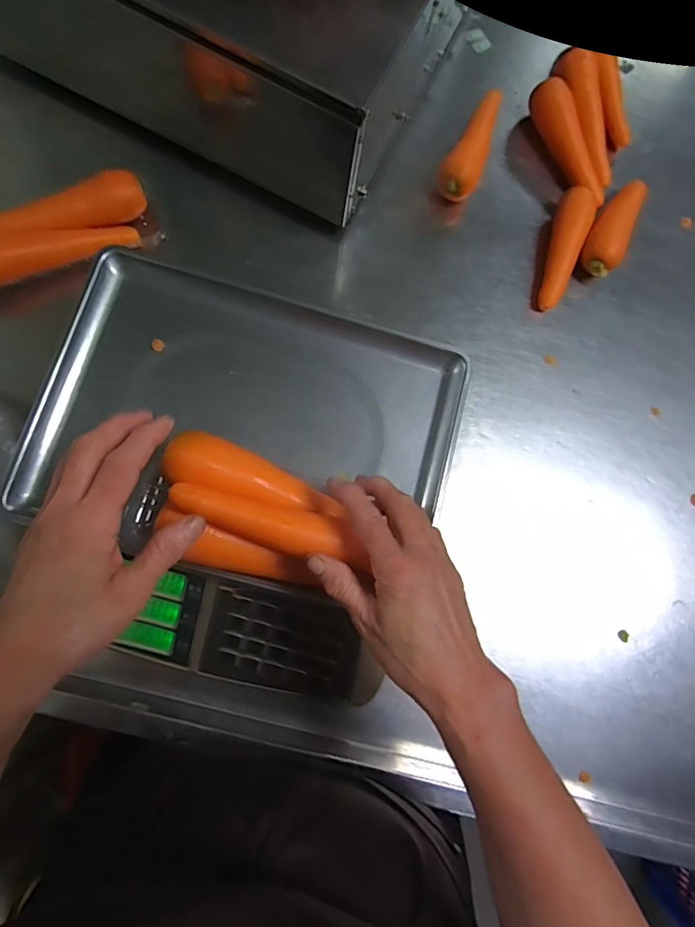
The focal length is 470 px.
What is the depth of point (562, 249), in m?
0.546
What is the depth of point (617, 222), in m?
0.556
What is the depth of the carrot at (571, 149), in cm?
59.3
